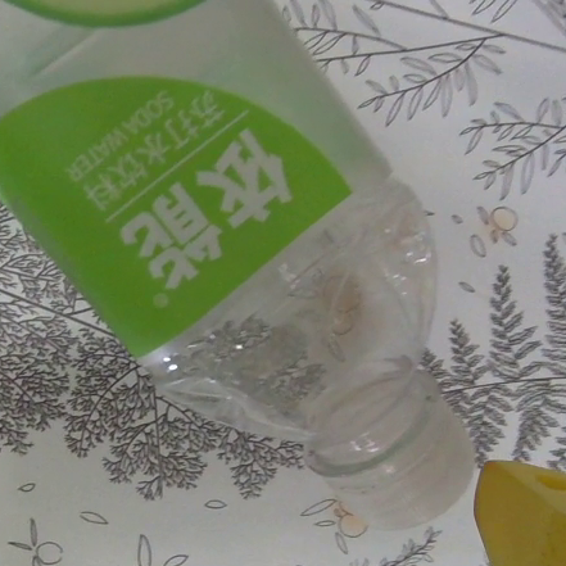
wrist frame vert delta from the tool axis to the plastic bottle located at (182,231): Up by 5.0 cm
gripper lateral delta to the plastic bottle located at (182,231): Left by 0.6 cm
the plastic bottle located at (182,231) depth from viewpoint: 7.4 cm
